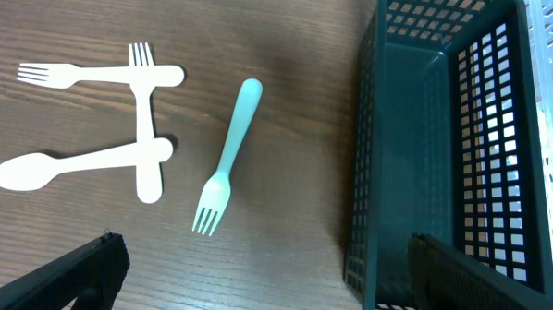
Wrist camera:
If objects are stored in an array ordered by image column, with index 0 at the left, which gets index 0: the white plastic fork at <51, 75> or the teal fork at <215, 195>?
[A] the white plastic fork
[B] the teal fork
[A]
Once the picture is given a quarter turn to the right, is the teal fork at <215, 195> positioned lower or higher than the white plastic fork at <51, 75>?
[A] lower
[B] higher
[A]
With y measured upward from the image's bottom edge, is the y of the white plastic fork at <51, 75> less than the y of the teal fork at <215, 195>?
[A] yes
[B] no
[B]
